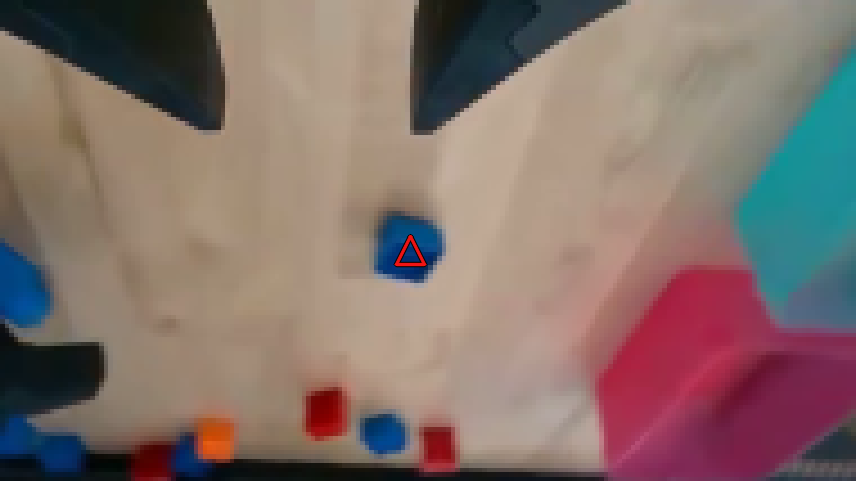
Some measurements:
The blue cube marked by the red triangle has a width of 39 mm.
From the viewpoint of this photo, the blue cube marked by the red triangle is 328 mm away.
